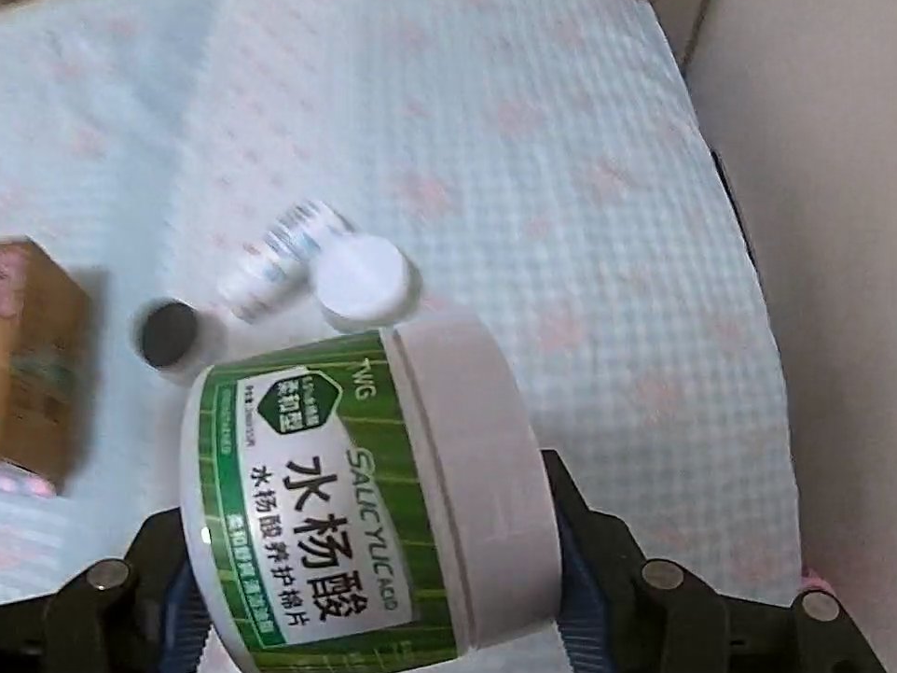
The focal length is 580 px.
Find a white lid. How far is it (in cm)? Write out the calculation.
Pixel: (364, 276)
Endpoints: (313, 294), (416, 267)
Size in pixels = √((416 − 313)² + (294 − 267)²) = 106 px
Actual size ≈ 7.5 cm
Depth = focal length × actual size / size in pixels = 580 × 7.5 / 106 = 41.0 cm
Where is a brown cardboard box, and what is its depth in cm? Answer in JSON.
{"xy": [34, 369], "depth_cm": 35.7}
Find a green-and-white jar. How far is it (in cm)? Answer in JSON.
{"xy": [361, 509], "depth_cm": 7.6}
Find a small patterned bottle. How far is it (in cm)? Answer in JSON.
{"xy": [280, 257], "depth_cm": 41.0}
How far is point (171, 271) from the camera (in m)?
0.455
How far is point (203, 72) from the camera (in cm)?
54.8
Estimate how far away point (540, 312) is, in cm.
42.3
